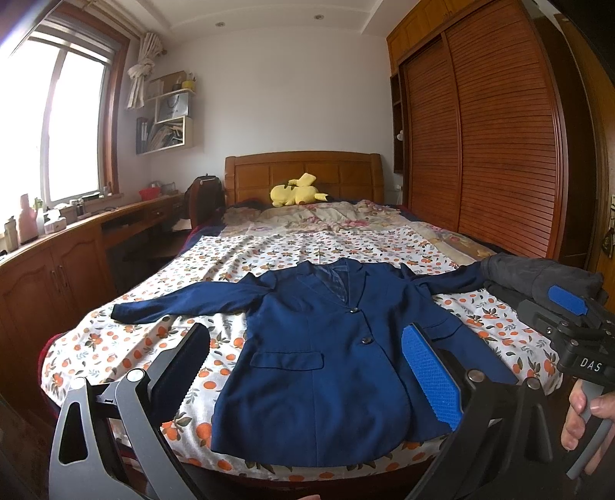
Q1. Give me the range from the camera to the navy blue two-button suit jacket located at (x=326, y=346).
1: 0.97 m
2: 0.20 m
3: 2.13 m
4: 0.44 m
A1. 4

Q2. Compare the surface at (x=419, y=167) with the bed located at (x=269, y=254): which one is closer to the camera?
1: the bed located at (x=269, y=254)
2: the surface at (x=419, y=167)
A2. 1

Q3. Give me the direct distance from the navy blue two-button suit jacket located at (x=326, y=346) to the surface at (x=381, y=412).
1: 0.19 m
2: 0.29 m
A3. 1

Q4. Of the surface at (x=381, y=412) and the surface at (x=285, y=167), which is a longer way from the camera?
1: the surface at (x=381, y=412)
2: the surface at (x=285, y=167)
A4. 2

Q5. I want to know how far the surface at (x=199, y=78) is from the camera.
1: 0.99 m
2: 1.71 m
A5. 2

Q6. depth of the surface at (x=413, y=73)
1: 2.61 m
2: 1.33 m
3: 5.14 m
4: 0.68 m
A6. 2

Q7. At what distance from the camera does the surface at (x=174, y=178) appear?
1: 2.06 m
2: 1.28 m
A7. 1

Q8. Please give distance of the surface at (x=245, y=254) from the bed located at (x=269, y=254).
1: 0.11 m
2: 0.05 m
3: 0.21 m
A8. 1

